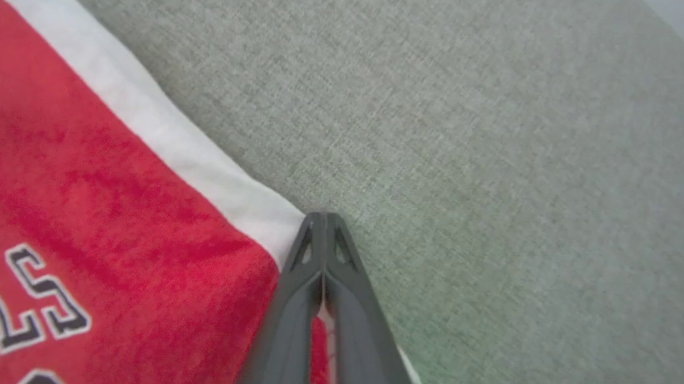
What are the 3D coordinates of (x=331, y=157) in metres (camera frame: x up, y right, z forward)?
(0.012, -0.004, 0.111)

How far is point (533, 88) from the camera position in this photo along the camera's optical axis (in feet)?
0.462

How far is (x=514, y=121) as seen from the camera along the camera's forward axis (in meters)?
0.135

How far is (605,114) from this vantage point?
5.89 inches

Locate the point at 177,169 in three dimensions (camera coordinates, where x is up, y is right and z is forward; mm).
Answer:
(6, -48, 90)

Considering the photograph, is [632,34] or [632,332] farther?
[632,34]

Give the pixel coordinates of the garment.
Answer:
(41, 143)

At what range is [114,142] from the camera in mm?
87

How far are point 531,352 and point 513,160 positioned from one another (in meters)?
0.074

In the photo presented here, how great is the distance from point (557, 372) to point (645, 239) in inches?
2.97

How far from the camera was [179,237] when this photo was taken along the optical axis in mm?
89

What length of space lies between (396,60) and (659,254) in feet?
0.494

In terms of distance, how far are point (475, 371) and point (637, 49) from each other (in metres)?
0.175

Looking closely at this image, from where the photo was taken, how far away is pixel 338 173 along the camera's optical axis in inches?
4.37

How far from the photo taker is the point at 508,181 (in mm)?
130

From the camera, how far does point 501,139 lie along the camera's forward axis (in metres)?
0.132

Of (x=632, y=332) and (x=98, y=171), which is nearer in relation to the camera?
(x=98, y=171)

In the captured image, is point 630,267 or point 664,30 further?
point 664,30
